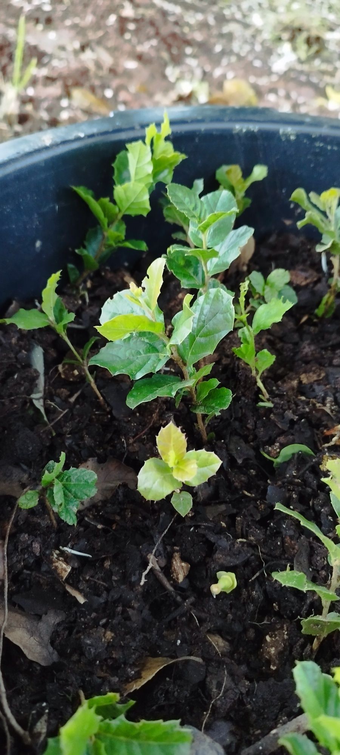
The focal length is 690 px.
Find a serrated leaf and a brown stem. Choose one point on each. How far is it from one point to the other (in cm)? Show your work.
Serrated leaf: pixel (133, 355), depth ≈ 36.3 cm
Brown stem: pixel (190, 391), depth ≈ 39.2 cm
Offset across the image ≈ 3.6 cm
Depth offset = 39.2 − 36.3 = 2.9 cm
Total distance = √(offset across the image² + depth offset²) = √(3.6² + 2.9²) = 4.6 cm
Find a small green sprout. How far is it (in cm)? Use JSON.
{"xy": [159, 347], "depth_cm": 36.3}
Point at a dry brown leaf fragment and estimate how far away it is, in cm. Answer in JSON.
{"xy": [153, 669], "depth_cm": 35.3}
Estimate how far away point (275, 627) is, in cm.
36.8
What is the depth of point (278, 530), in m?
0.394
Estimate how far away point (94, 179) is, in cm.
46.9
